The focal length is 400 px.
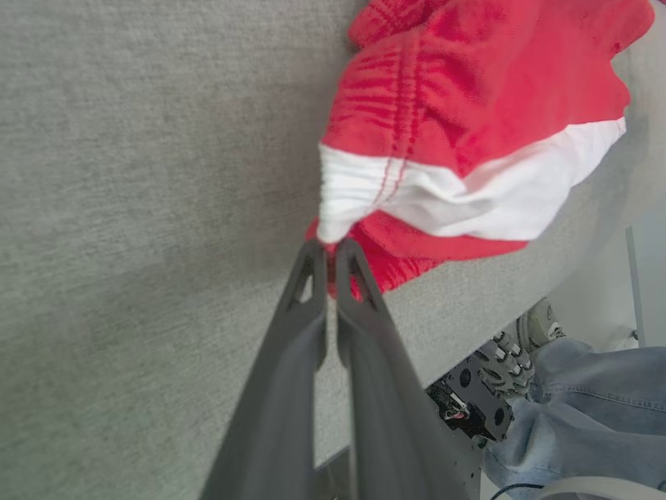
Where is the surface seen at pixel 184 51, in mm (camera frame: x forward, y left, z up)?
(116, 44, 59)

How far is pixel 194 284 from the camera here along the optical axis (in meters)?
0.128

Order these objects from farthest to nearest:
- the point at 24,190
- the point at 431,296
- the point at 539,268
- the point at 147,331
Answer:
the point at 539,268 > the point at 431,296 > the point at 147,331 > the point at 24,190

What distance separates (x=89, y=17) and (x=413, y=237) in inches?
4.28

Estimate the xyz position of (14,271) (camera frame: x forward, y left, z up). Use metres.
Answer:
(0.102, 0.081, -0.006)

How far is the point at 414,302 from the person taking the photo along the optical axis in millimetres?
182

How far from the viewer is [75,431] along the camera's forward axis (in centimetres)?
11.6

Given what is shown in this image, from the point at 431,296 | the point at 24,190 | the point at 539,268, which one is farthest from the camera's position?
the point at 539,268

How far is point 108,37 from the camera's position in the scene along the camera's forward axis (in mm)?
105

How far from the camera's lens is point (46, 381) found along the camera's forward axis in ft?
0.360

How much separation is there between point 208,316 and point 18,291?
0.167 feet

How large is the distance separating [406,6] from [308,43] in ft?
0.126

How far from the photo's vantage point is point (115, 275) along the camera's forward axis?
115 millimetres

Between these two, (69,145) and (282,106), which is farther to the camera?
(282,106)

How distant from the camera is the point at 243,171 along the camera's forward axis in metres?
0.131

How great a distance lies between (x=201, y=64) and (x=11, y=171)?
0.058 meters

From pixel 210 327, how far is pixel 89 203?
0.171 ft

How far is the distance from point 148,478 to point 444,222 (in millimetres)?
120

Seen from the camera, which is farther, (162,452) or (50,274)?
(162,452)

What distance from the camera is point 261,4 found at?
4.99 inches

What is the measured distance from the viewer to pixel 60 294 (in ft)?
0.355

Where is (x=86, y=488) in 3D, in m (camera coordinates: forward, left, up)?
(0.119, 0.072, -0.069)

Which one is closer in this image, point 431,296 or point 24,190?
point 24,190
